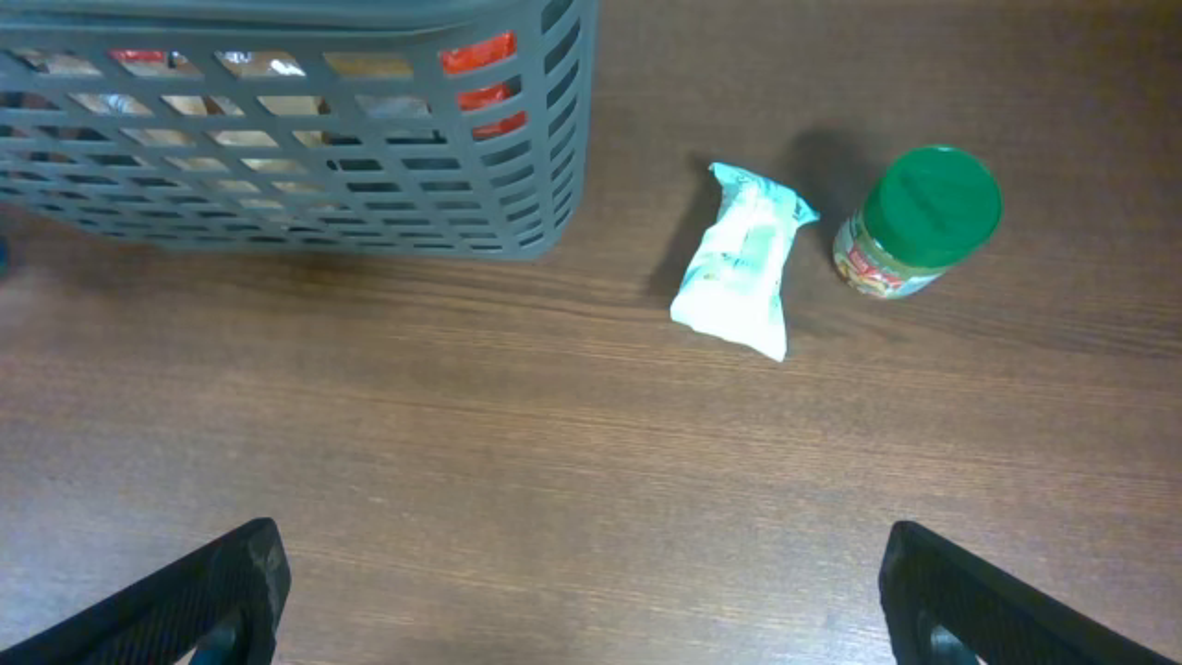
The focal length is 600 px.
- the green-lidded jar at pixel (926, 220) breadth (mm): 60
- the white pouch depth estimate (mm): 369
